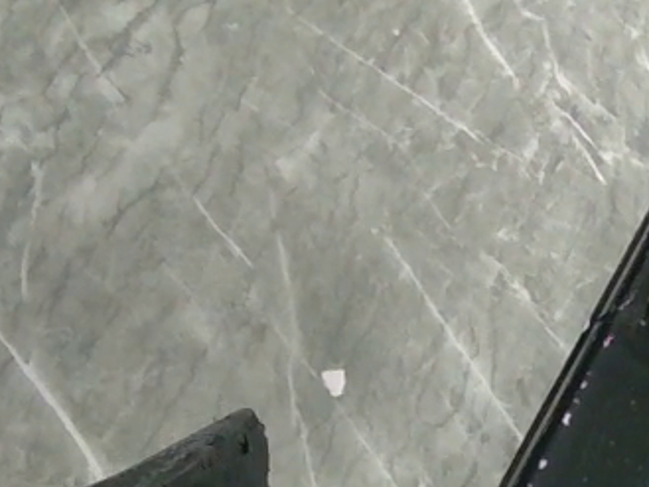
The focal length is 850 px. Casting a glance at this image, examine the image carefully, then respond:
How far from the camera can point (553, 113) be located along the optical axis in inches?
14.22

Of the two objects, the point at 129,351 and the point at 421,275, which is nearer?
the point at 129,351

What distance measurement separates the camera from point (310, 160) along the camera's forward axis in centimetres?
33.1

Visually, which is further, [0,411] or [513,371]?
[513,371]

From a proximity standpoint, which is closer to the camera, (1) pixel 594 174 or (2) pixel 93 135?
(2) pixel 93 135

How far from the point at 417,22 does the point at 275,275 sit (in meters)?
0.124

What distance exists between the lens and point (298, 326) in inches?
12.23

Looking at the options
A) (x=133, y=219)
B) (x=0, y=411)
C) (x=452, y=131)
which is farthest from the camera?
(x=452, y=131)

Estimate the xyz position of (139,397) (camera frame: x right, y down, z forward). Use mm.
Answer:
(-58, 51, 293)

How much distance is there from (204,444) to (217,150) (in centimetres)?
20.9

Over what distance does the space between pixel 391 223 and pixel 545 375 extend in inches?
3.31

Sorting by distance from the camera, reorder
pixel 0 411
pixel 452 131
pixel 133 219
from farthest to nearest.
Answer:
pixel 452 131
pixel 133 219
pixel 0 411

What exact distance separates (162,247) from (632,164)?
0.198 metres

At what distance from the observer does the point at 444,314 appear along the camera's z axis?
323 mm

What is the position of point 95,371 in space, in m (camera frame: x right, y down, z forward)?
(-0.071, 0.042, 0.293)

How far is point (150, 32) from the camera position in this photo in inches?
13.14

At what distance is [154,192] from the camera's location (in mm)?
316

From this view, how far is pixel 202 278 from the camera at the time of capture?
1.015ft

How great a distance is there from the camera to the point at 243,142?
1.075 feet

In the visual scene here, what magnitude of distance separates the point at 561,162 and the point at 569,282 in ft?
0.175

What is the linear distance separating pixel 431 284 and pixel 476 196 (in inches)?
1.71

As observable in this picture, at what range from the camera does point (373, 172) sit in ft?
1.099

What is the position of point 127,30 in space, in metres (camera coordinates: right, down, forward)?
(-0.066, -0.074, 0.332)
